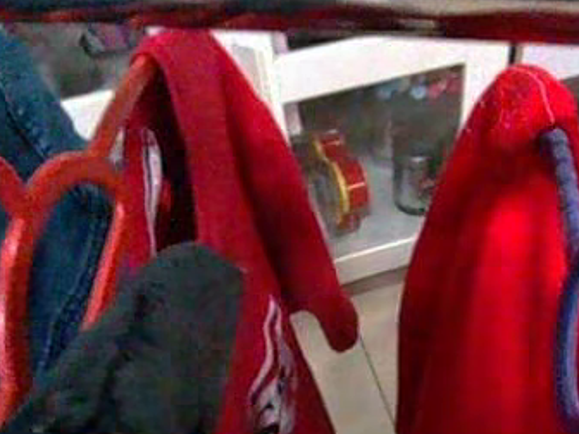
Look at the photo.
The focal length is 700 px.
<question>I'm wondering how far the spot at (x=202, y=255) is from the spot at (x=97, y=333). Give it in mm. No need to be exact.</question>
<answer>27</answer>
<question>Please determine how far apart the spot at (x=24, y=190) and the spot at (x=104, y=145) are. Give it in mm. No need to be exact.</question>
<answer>44</answer>
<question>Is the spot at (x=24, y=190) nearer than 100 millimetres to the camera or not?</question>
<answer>No</answer>
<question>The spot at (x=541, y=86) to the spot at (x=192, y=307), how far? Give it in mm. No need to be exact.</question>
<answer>203</answer>
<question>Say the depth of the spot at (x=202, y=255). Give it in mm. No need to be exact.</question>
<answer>103</answer>
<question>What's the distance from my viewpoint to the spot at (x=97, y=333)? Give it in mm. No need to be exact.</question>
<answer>78</answer>
